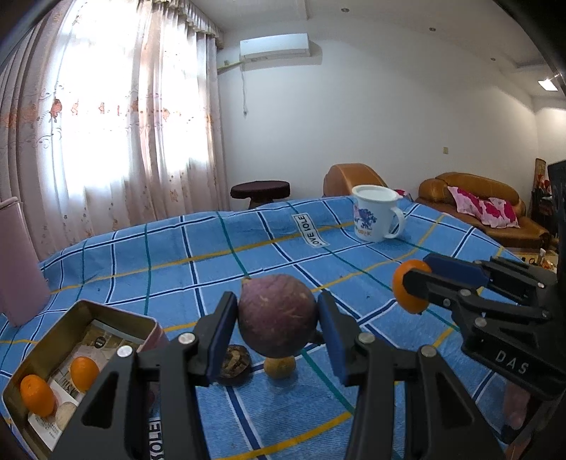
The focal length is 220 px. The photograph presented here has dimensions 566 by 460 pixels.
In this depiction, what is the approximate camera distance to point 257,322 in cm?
9.9

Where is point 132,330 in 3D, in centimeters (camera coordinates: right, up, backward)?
(-16.1, -9.8, -18.6)

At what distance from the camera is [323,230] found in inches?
17.25

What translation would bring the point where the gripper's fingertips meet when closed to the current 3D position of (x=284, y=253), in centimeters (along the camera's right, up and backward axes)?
(1.4, 1.4, -24.5)

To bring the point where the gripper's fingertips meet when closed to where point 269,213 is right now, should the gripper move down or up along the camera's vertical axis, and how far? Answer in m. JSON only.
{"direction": "up", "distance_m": 0.093}

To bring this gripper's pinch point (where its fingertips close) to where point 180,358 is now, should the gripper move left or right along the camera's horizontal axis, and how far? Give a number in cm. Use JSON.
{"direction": "left", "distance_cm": 3.4}

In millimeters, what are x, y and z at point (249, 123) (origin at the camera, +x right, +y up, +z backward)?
(-320, 1397, -2260)

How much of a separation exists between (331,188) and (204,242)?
1.518 m

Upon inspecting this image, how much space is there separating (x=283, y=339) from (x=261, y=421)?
95 millimetres

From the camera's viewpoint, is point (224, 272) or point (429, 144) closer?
point (224, 272)

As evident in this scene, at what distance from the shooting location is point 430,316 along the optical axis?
7.71 inches

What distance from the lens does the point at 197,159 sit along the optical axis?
1907 millimetres

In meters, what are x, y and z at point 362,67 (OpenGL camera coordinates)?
(1.011, 2.058, -1.782)

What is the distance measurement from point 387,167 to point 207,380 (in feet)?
8.919

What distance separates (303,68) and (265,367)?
2754mm

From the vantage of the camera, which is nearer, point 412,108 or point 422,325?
point 422,325

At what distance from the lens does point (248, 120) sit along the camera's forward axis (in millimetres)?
2244

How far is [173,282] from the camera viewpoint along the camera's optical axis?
0.991 feet

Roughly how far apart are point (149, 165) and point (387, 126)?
2.459 metres

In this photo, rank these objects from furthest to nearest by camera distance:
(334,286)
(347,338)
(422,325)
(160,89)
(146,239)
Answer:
(160,89), (146,239), (334,286), (422,325), (347,338)

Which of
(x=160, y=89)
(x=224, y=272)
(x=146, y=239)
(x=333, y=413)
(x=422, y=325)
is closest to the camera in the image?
(x=333, y=413)

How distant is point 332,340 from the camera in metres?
0.083

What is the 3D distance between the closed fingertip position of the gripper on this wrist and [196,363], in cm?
7.1

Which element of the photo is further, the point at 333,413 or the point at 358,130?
the point at 358,130

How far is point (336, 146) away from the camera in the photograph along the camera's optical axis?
2.239 m

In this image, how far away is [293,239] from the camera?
1.364 ft

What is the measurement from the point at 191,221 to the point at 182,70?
1.924 m
